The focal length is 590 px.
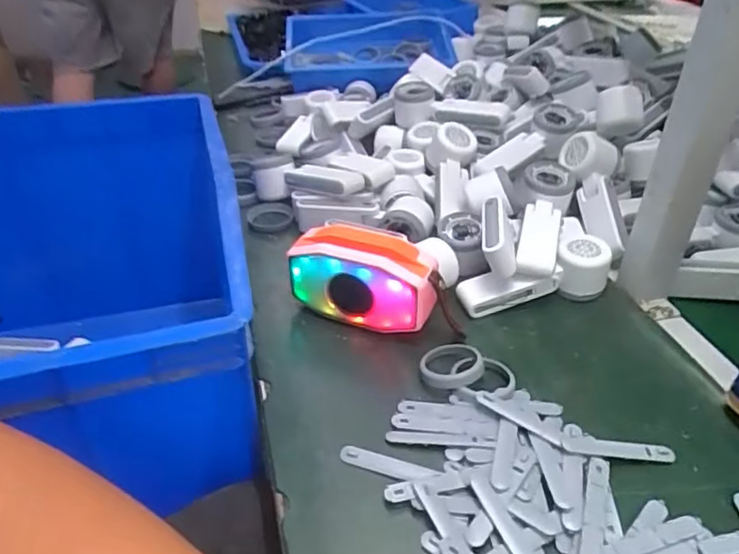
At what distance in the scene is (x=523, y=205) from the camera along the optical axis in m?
0.67

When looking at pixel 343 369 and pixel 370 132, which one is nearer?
pixel 343 369

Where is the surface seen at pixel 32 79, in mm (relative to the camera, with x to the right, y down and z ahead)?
(-1421, -834, 2493)

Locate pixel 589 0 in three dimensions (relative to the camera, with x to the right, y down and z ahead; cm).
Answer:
(59.0, -74.1, 158.1)

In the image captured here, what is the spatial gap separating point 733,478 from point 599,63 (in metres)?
0.63

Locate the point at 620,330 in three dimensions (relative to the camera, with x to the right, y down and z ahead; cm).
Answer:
(25.4, 5.5, 59.8)

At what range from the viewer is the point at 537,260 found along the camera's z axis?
617 millimetres

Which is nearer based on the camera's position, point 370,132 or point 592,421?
point 592,421

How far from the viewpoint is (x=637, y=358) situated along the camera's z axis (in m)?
0.56

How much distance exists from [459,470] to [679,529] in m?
0.16

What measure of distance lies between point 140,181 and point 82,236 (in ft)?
0.50

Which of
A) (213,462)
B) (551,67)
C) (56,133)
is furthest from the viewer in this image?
(551,67)

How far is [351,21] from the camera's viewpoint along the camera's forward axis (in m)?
1.10

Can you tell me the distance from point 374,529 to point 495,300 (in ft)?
0.89

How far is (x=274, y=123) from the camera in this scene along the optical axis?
998mm

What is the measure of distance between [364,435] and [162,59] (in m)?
1.92

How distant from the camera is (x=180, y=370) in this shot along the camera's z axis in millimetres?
469

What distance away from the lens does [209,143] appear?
0.70 meters

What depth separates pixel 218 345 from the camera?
0.47m

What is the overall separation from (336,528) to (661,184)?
43.4 centimetres

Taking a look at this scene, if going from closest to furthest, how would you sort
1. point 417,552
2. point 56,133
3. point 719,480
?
1. point 417,552
2. point 719,480
3. point 56,133

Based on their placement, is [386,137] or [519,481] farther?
[386,137]

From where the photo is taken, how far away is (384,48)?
1.08 metres
